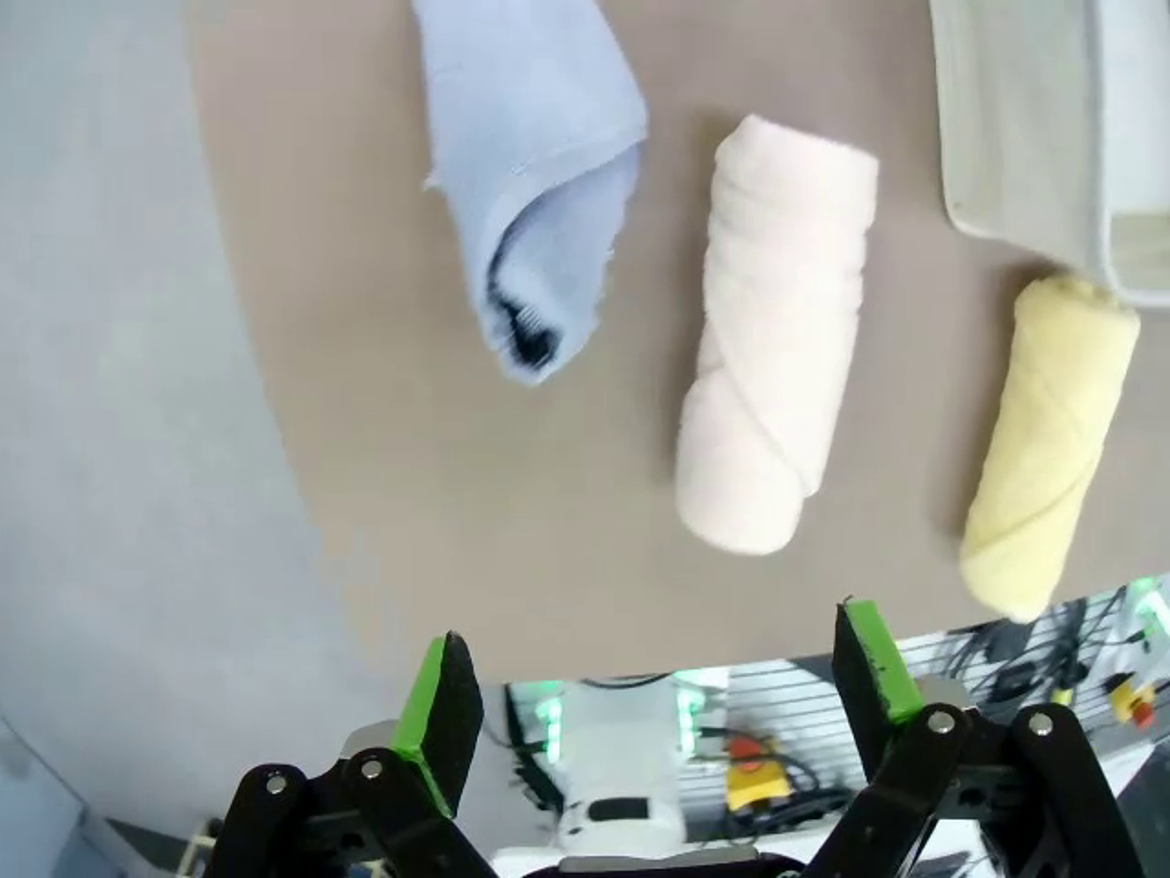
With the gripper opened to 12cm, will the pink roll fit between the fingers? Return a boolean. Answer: True
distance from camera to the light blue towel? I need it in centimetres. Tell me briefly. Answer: Looks like 19.1cm.
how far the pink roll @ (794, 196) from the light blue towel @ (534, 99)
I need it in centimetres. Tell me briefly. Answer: It's about 13.0cm.
